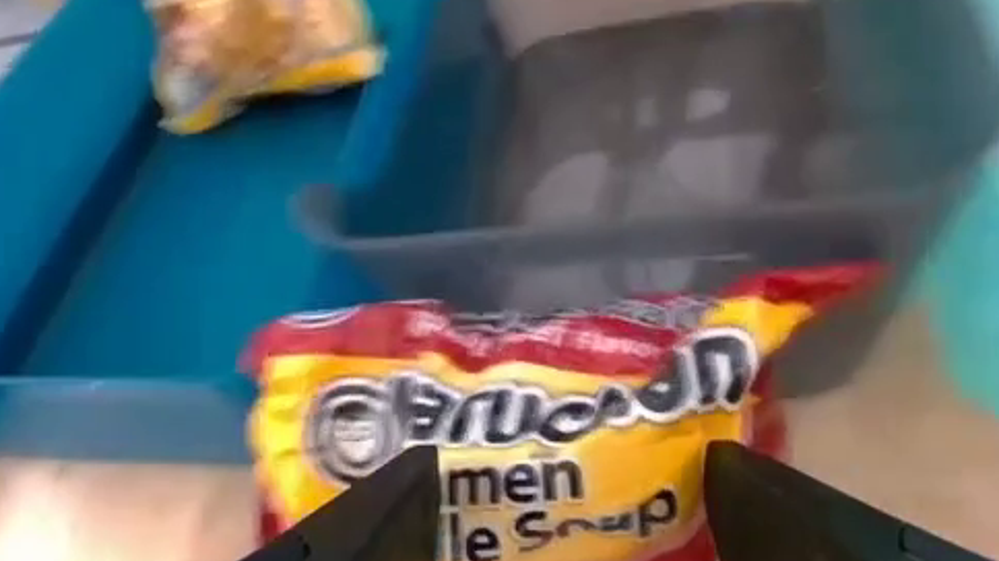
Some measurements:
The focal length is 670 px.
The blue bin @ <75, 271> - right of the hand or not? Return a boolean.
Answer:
False
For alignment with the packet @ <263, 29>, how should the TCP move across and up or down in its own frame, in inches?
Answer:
Left by 4.6 inches, then up by 3.4 inches.
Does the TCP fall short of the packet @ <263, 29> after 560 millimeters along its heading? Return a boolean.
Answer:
False
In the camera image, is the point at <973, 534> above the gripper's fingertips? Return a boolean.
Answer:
False.
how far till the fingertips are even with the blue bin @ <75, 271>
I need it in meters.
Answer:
0.191 meters.
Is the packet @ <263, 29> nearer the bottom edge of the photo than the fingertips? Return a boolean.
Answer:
False.
